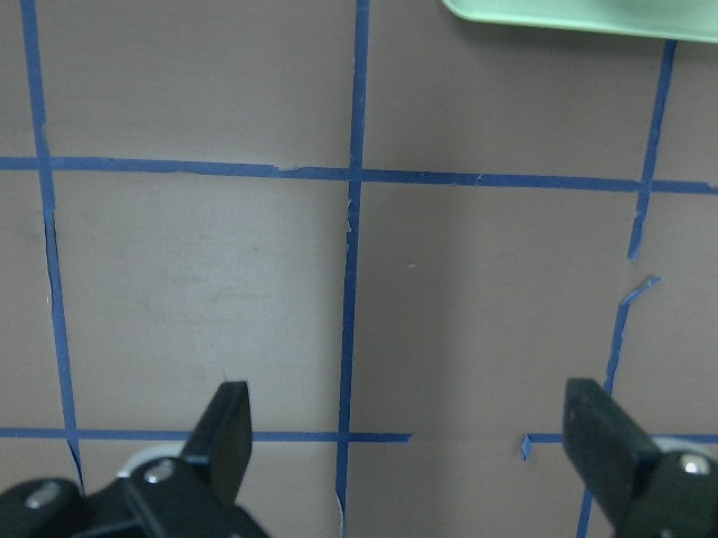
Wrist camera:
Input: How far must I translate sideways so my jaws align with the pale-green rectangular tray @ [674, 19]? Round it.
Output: Probably 22 cm right.
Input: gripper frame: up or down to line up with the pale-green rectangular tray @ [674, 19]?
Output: Move up.
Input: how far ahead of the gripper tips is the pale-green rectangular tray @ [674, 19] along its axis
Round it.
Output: Around 28 cm to go.
